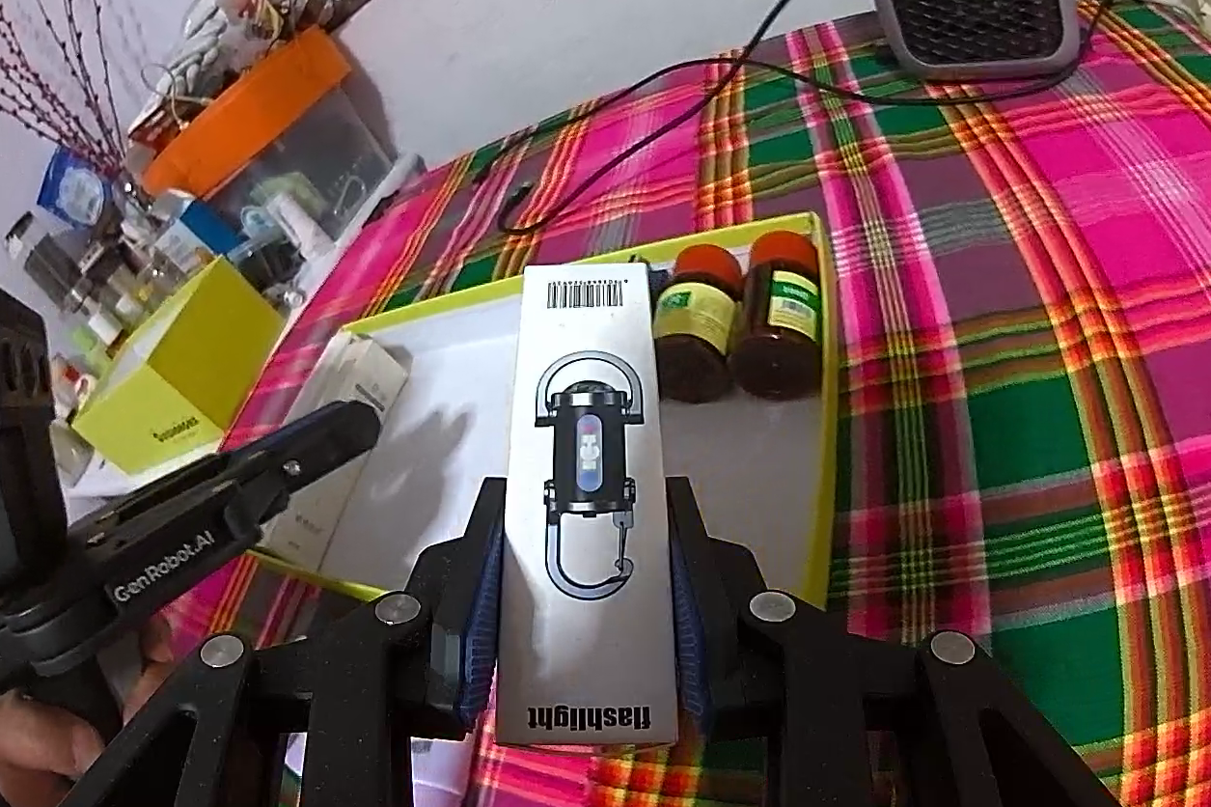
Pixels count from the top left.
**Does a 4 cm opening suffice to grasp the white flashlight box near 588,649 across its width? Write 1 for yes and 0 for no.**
1

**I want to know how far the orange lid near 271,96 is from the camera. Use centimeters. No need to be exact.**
52 cm.

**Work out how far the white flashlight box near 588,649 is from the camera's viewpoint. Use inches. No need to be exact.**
4 in.

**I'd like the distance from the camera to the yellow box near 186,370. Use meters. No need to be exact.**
0.42 m.

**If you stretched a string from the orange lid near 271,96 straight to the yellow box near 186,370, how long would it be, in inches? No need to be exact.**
12 in.

